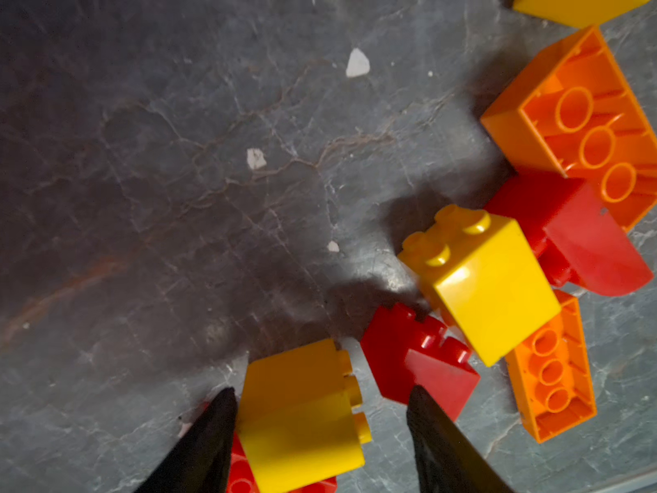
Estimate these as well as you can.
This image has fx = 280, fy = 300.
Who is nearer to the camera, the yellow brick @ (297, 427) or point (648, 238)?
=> yellow brick @ (297, 427)
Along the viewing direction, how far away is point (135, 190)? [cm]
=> 9.8
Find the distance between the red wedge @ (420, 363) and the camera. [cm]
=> 9.5
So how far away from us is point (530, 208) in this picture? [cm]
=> 9.8
